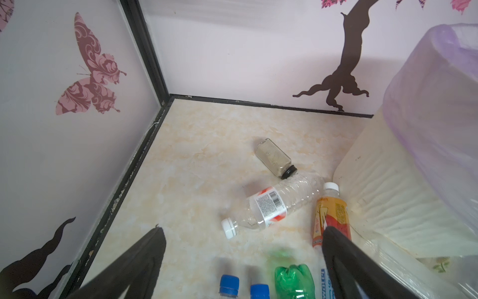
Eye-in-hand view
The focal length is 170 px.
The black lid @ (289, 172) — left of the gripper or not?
no
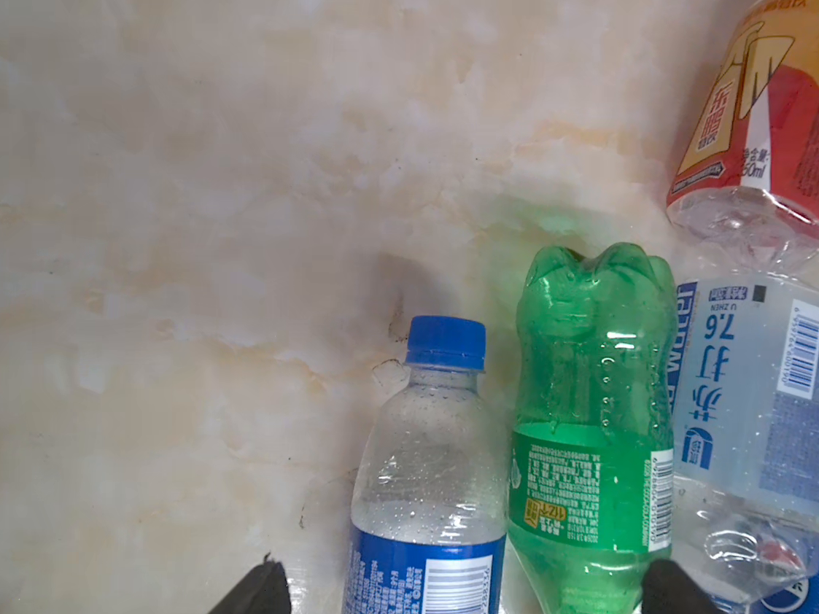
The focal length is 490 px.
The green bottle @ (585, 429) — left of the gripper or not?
no
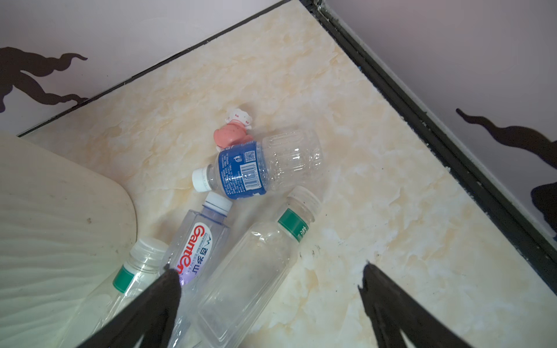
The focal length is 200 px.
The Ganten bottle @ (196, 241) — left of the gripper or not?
yes
